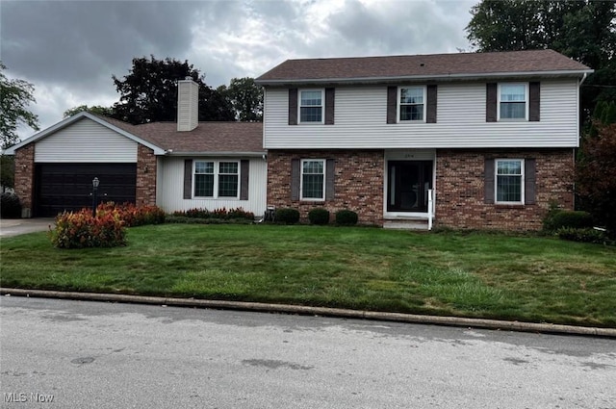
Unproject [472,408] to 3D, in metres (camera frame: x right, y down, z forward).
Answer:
(1.30, 1.62, 3.79)

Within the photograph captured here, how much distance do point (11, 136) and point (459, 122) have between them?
38.5 m

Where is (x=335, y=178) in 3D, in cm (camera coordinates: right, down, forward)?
(106, -100, 1844)

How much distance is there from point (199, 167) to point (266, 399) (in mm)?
17355

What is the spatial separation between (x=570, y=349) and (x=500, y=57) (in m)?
15.6

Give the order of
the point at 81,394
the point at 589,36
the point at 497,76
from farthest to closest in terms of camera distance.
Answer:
the point at 589,36 > the point at 497,76 > the point at 81,394

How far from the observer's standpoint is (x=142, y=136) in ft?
67.6

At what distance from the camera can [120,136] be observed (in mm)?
20297

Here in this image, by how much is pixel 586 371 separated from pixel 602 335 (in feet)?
5.56

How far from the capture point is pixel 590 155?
1335 cm

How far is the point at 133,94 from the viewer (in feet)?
141

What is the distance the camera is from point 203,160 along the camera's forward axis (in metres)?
20.3

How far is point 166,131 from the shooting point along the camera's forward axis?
23109 millimetres

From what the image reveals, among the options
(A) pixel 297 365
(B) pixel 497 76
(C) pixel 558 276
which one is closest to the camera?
(A) pixel 297 365

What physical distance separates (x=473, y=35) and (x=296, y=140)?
2882 cm

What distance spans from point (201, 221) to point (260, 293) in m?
11.3

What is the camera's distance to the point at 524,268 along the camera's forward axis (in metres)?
9.46

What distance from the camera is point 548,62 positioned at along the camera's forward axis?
17.2m

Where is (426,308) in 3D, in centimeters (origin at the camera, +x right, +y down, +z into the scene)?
(173, 151, 696)

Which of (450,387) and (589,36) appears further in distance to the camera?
(589,36)

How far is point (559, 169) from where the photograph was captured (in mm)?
16750

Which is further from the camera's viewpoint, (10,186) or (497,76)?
(10,186)

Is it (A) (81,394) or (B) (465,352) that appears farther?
(B) (465,352)
